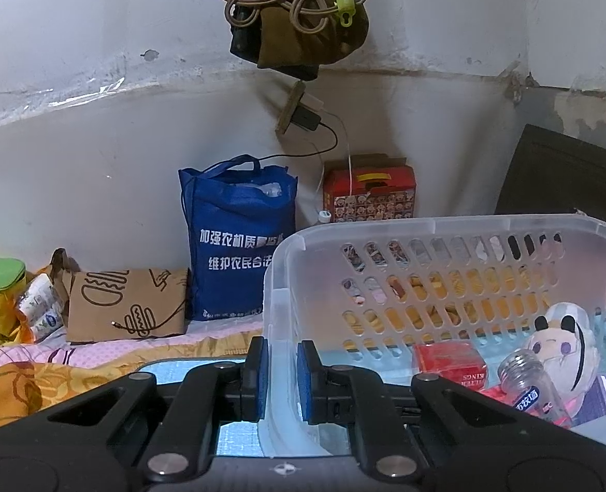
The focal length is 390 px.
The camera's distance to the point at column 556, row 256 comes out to 26.7 cm.
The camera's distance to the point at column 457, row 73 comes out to 101.2 cm.
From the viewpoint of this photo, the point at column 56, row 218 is 81.3 cm away.
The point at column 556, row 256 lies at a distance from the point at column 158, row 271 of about 89.1 cm.
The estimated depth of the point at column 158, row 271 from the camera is 94.5 cm.
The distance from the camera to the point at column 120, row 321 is 82.9 cm.
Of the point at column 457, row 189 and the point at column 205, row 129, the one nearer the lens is the point at column 205, row 129.
